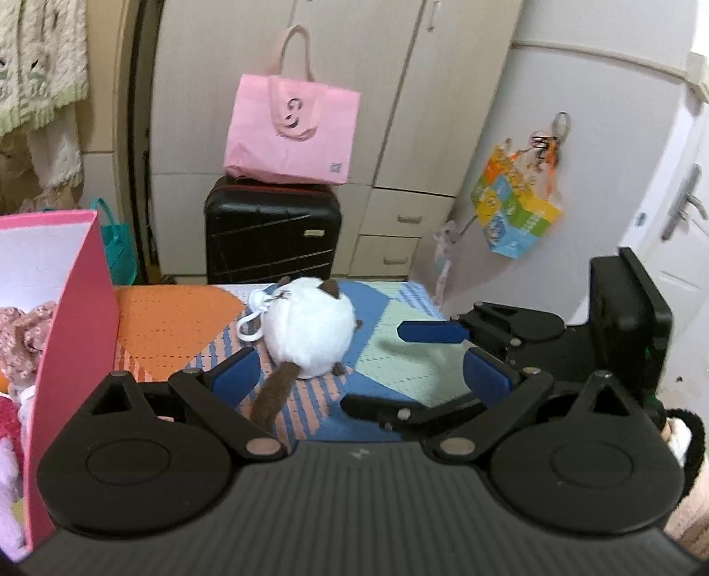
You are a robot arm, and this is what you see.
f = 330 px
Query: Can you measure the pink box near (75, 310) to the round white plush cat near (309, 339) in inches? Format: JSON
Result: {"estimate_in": 6.3}
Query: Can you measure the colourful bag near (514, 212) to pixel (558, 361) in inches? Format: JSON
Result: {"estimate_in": 26.5}
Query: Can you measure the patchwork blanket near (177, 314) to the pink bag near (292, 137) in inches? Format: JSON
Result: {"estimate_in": 23.8}
